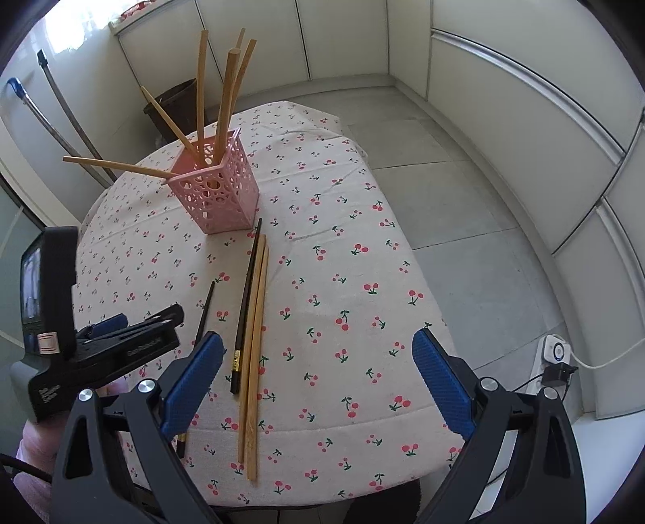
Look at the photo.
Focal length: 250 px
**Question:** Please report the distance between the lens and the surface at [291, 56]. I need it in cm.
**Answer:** Somewhere near 81.3 centimetres.

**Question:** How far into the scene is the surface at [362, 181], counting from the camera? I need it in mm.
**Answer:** The depth is 302 millimetres.

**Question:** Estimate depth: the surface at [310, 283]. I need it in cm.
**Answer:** 24.1 centimetres, roughly.

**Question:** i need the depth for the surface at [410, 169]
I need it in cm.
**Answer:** It's about 66.8 centimetres away.

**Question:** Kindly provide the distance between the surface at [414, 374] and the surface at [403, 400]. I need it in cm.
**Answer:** That's roughly 2.5 centimetres.

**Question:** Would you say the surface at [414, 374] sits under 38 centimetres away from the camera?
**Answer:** yes

